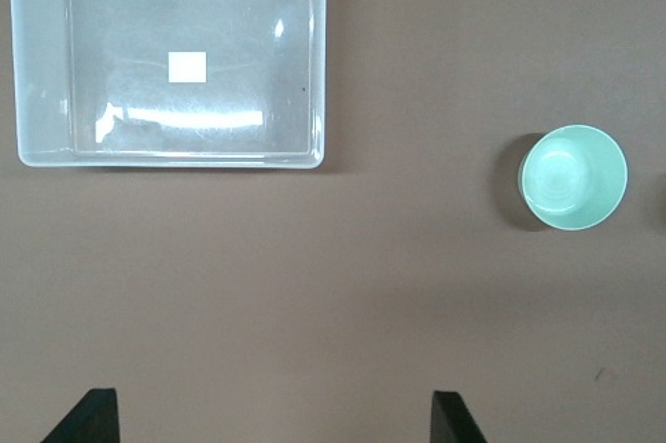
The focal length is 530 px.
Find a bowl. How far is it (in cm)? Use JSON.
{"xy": [573, 177], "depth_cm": 64.0}
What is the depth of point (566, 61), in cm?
62.9
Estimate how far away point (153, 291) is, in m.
0.66
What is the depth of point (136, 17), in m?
0.63
